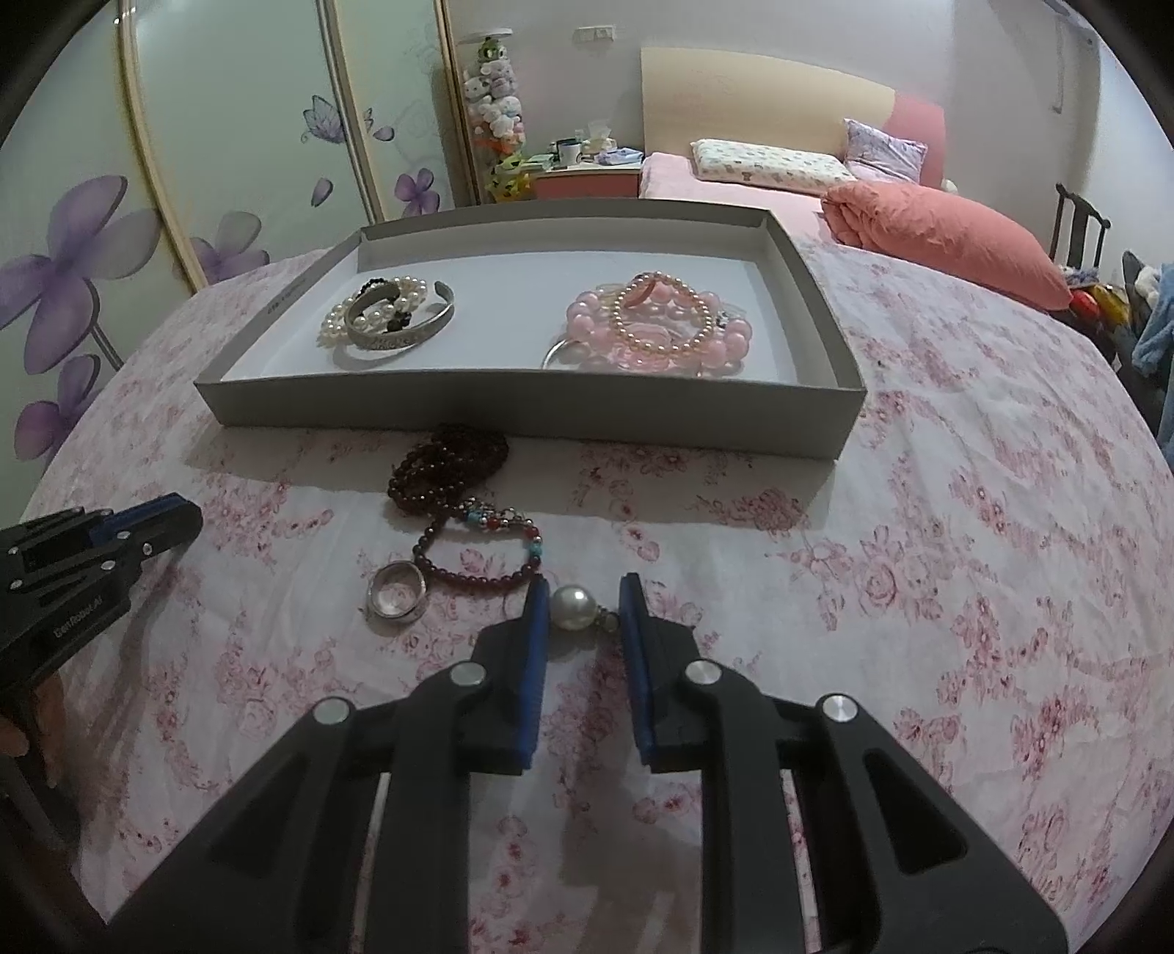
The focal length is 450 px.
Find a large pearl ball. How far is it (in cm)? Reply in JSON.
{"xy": [572, 607], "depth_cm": 11.9}
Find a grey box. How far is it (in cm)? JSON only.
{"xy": [797, 395], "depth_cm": 13.5}
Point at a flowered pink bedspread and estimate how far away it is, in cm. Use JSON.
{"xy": [972, 455], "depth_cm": 15.1}
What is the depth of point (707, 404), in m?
0.145
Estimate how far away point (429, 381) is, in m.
0.155
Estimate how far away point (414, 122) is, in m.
1.321
